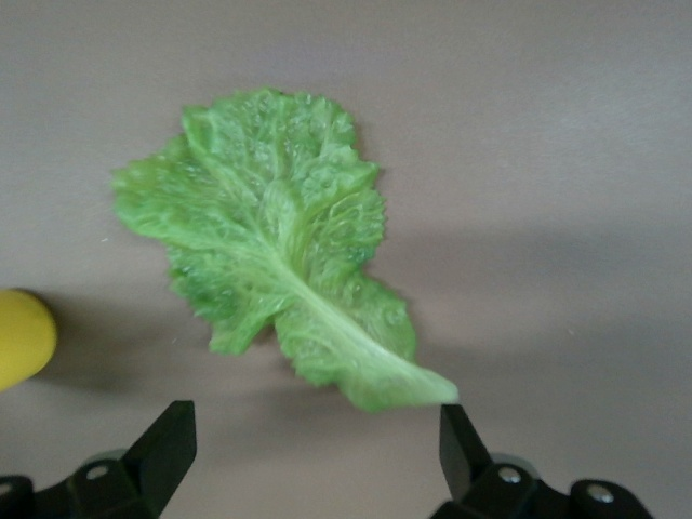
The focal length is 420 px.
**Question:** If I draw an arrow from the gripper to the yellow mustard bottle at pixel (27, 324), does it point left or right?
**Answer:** left

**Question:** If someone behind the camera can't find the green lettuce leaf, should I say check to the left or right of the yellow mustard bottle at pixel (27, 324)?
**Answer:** right

